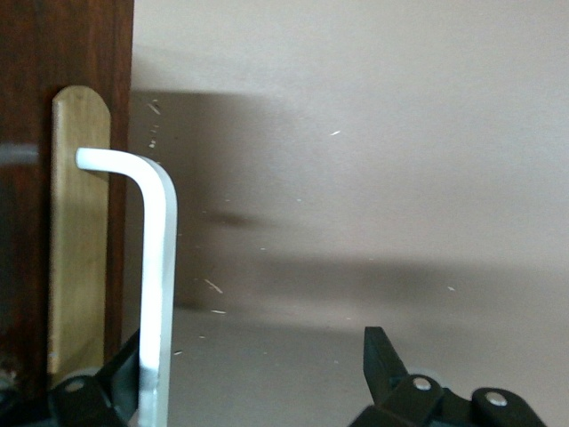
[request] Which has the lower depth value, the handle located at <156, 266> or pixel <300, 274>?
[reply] handle located at <156, 266>
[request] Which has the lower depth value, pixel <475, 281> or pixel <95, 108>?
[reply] pixel <95, 108>
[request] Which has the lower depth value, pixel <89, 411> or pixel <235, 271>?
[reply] pixel <89, 411>
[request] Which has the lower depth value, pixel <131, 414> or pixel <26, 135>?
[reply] pixel <131, 414>
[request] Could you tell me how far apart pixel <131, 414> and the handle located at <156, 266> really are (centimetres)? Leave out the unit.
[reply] 4.8
